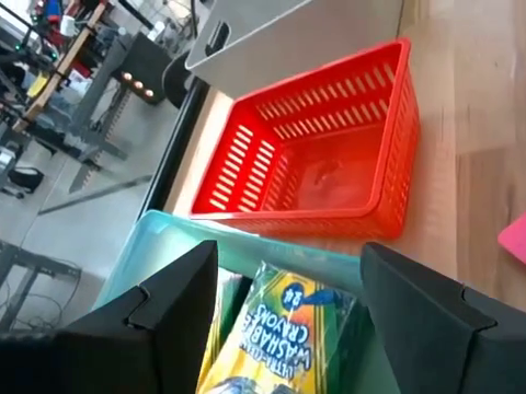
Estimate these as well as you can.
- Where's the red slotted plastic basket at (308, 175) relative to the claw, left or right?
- Right
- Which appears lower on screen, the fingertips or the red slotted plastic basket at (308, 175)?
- The fingertips
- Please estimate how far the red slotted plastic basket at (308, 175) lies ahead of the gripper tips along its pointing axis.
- 0.174 m
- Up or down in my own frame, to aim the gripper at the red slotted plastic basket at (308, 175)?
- Down
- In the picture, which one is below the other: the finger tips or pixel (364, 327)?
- Pixel (364, 327)
